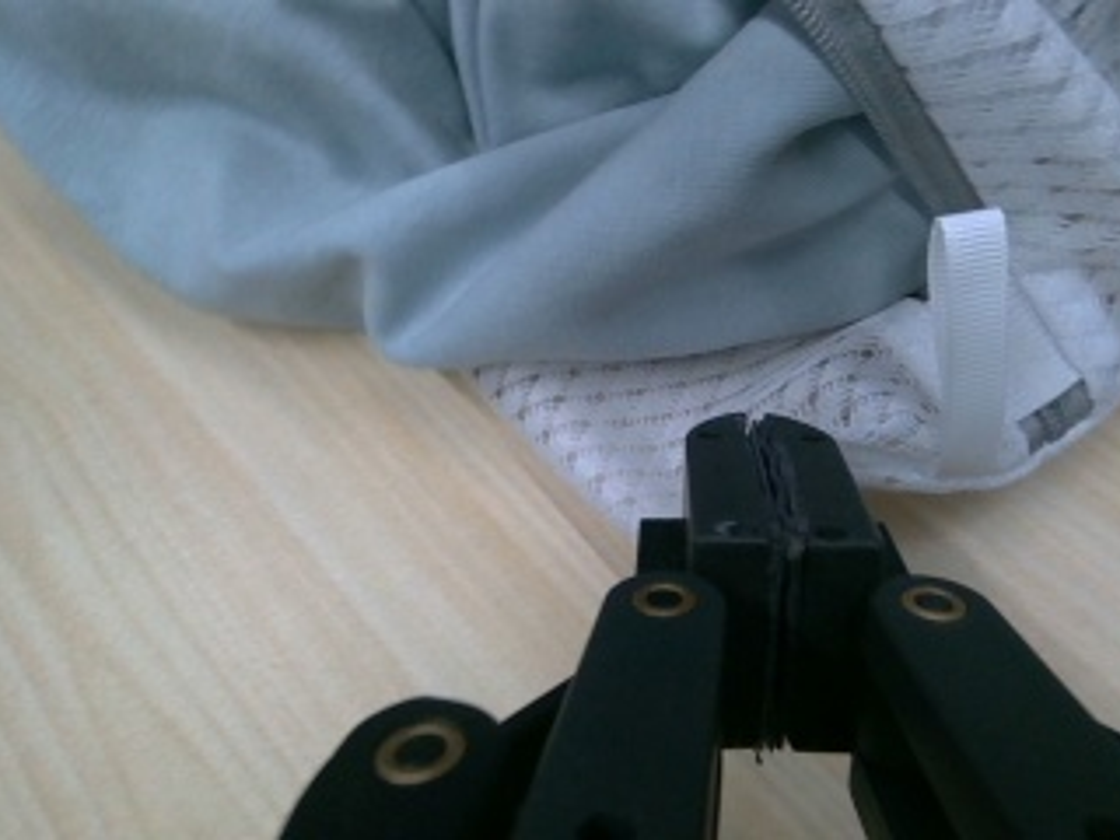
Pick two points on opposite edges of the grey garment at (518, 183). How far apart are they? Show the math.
True size ~ 15.7 cm
Opposite edges: (54, 183), (901, 183)
Size in pixels = 901 - 54 = 847 px
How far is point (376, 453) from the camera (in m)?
0.14
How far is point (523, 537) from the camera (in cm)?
13.4
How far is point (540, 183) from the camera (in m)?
0.12
